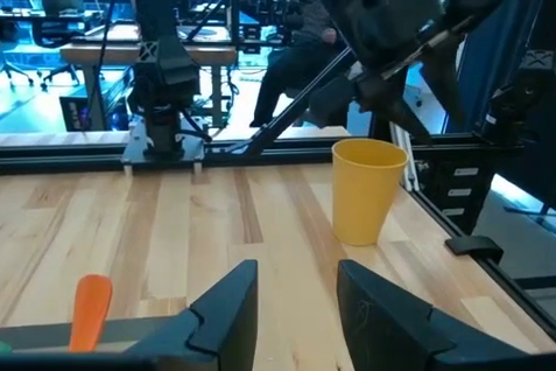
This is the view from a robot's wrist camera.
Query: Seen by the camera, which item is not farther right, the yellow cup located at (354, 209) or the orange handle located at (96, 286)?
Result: the orange handle
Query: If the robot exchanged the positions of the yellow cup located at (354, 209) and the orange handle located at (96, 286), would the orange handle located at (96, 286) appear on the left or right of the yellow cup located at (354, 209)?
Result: right
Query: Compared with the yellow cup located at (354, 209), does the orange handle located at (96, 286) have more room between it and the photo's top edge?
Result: yes
